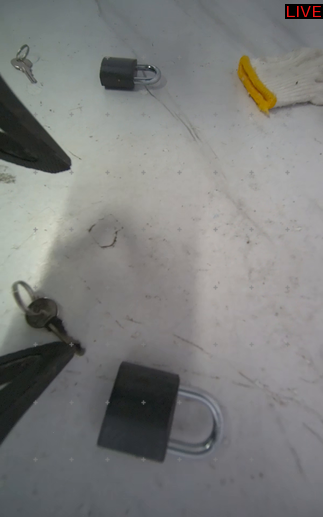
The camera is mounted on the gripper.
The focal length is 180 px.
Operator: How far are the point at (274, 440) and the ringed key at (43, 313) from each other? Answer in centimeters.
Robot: 12.9 centimeters
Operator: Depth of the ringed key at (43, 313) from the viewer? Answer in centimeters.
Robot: 10.3 centimeters
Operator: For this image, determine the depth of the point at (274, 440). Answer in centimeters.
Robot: 8.8 centimeters
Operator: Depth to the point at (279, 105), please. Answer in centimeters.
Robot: 16.7 centimeters
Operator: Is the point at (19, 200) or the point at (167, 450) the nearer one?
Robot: the point at (167, 450)
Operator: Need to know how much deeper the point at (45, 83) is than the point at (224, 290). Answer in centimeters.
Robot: 6.0 centimeters
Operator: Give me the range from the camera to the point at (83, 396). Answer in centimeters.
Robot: 9.1 centimeters
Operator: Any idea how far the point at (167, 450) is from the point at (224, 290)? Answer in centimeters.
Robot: 8.0 centimeters
